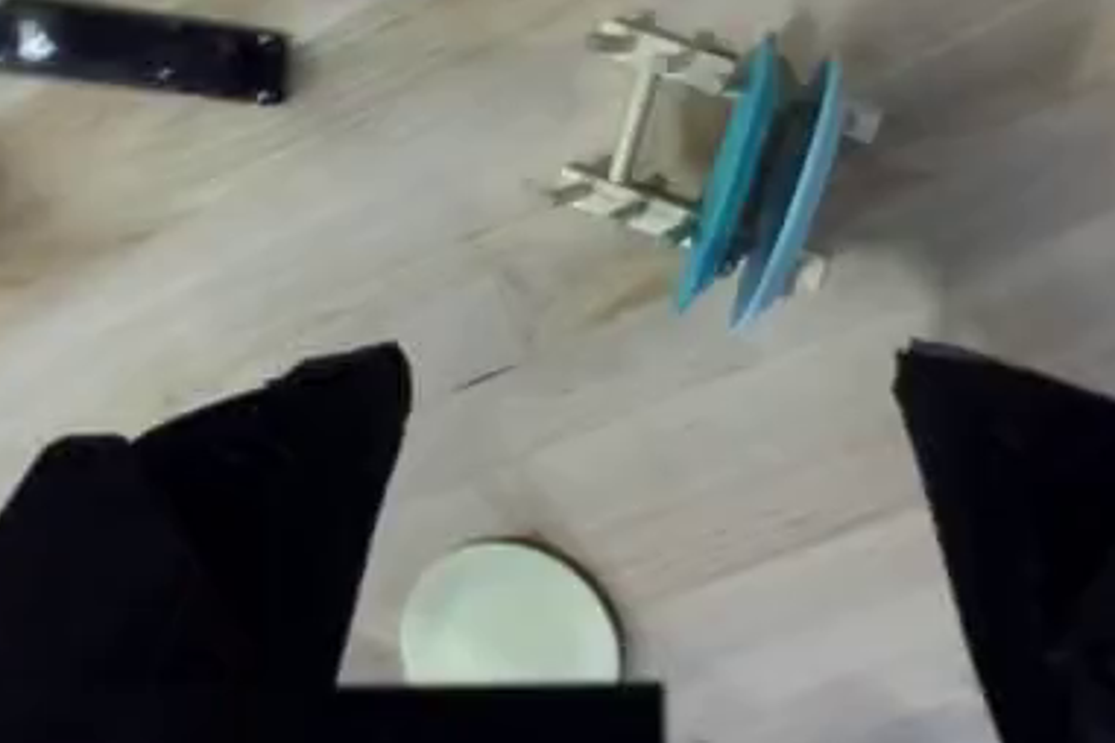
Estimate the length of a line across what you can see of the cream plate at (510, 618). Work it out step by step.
True size: about 11.3 cm
Opposite edges: (402, 612), (616, 612)
Size in the image = 616 - 402 = 214 px
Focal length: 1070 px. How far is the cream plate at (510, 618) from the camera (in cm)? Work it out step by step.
Depth = focal length * true size / size in the image = 1070 * 11.3 / 214 = 56.5 cm
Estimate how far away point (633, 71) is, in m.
0.480
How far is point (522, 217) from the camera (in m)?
0.505
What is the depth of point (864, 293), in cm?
47.6
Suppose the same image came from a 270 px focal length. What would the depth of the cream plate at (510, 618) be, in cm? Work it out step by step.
Depth = focal length * true size / size in the image = 270 * 11.3 / 214 = 14.3 cm
